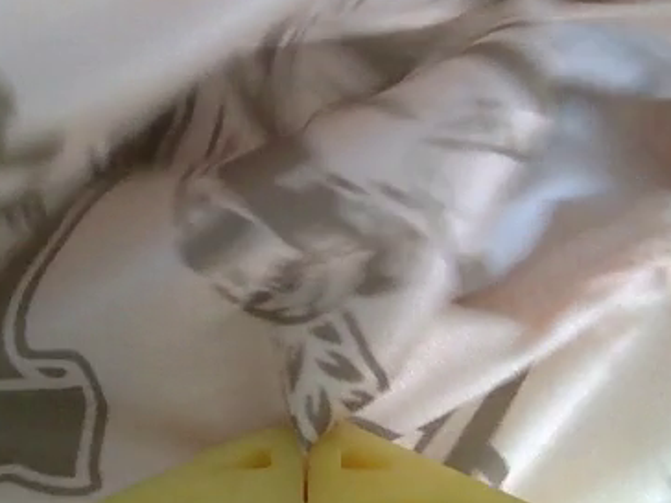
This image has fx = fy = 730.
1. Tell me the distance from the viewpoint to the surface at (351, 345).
Around 94 mm.
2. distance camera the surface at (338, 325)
Around 94 mm.
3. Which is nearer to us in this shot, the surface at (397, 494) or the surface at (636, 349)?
The surface at (397, 494).
